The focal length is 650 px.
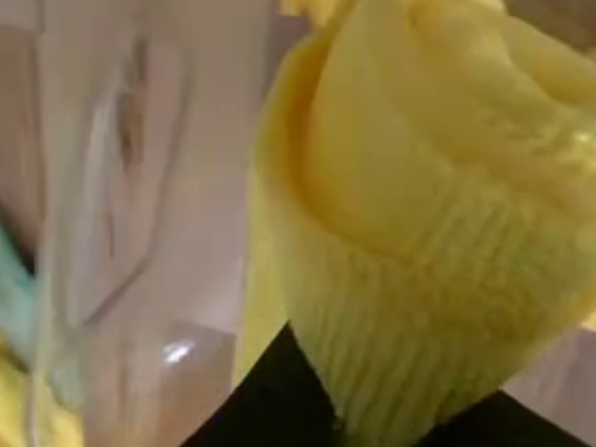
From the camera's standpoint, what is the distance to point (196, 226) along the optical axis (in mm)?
243

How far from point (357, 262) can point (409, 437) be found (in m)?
0.019

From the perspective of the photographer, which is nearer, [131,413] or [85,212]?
[85,212]

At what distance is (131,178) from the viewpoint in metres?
0.247

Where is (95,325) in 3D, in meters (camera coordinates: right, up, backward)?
(-0.086, -0.043, -0.276)

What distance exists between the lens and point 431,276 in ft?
0.234

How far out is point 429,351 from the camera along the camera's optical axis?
70mm

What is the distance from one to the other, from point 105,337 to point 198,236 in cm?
6.9

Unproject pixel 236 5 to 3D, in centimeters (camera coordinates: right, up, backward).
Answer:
(-2.0, 7.1, -21.1)

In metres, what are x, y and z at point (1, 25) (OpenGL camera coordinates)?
(-0.114, 0.076, -0.245)

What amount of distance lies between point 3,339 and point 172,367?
0.080m

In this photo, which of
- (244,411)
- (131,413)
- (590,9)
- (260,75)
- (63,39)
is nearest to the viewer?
(244,411)

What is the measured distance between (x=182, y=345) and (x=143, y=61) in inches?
4.41

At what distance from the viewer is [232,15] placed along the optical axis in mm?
213

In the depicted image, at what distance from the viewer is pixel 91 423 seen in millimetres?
296

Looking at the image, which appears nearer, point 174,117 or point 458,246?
point 458,246

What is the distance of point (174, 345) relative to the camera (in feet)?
0.868

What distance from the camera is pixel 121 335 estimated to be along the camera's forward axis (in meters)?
0.272

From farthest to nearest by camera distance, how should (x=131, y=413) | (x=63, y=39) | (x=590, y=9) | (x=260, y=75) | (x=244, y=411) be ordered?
(x=131, y=413)
(x=63, y=39)
(x=260, y=75)
(x=590, y=9)
(x=244, y=411)

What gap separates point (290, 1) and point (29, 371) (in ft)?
0.647

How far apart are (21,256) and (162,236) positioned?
73 millimetres

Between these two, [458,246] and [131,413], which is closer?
[458,246]

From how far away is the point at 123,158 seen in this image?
24.5cm
